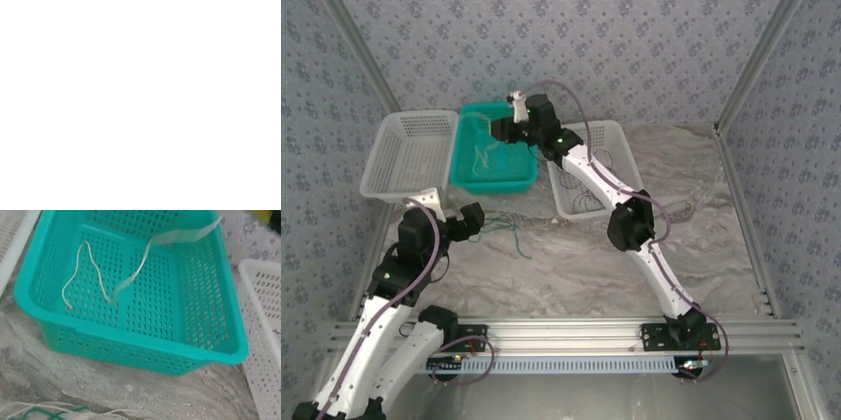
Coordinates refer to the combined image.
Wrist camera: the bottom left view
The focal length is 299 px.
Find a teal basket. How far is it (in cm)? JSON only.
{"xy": [216, 355], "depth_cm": 32.5}
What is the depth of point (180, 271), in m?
0.543
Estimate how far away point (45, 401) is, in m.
0.341
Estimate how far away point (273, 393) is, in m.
0.385
